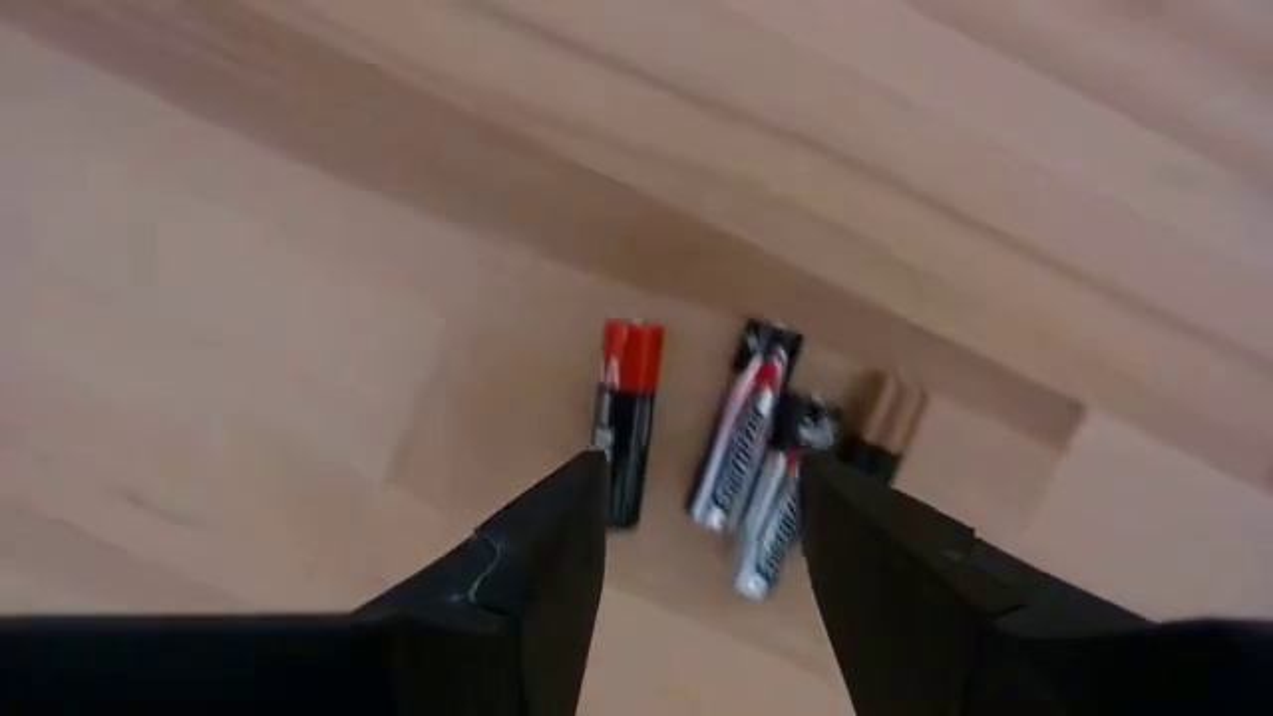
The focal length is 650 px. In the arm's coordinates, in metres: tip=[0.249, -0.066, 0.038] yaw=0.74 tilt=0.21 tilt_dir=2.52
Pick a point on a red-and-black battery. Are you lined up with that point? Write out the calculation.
Red-and-black battery: pixel (625, 414)
Spot straight below the gripper: (692, 408)
Gap right in the image ≈ -0.016 m
Gap up in the image ≈ 0.001 m
Image right, in the arm's axes = (cos(yaw), sin(yaw)) = (cos(0.74), sin(0.74)) = (0.738, 0.674)
Image up, in the arm's axes = (-sin(yaw), cos(yaw)) = (-0.674, 0.738)
Move = gap right × image right + gap up × image up = -0.016 × (0.738, 0.674) + 0.001 × (-0.674, 0.738) = (-0.012, -0.010) m
Target = tip + move = (0.249, -0.066) + (-0.012, -0.010) = (0.237, -0.076) m
Distance to move = √((-0.012)² + (-0.010)²) = 0.016 m
Lined up (within 0.02 m)? 0.016 < 0.02, so yes
